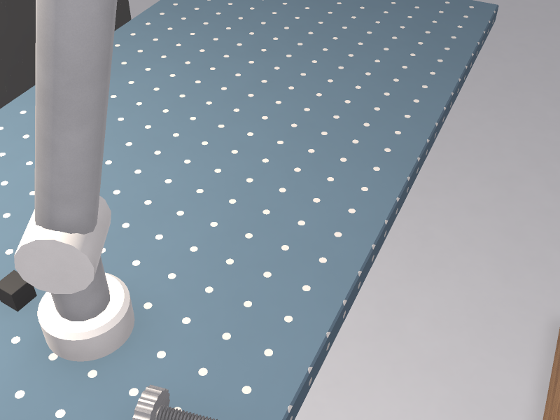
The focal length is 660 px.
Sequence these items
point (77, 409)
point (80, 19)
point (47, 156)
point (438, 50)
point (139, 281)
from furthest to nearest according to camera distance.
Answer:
point (438, 50) → point (139, 281) → point (77, 409) → point (47, 156) → point (80, 19)

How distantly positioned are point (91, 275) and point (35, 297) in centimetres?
14.2

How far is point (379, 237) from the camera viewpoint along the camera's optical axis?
645 mm

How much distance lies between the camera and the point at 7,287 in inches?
22.03

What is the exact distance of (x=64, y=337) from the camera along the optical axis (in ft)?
1.663

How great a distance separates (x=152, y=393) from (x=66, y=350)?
96mm

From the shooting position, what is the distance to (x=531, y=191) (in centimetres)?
172.6

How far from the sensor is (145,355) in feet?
1.749

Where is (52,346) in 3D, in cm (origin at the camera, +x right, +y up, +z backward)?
(-18.1, -10.8, -52.2)

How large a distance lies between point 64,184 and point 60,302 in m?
0.122

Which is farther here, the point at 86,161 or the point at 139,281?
the point at 139,281

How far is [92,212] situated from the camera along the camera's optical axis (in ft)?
1.498

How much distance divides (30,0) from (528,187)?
128.1 centimetres

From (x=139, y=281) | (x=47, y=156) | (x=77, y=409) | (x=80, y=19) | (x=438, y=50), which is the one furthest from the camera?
(x=438, y=50)

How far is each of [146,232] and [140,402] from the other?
22.1cm

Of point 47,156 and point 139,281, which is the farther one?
point 139,281

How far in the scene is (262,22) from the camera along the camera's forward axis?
39.38 inches

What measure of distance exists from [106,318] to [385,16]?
699mm

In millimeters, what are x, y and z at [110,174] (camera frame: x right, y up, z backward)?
(-184, 38, -713)

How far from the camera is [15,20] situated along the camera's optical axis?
111.9cm

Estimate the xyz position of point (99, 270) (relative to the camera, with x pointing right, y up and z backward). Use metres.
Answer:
(-0.138, -0.046, -0.502)

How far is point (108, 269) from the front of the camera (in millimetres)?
606
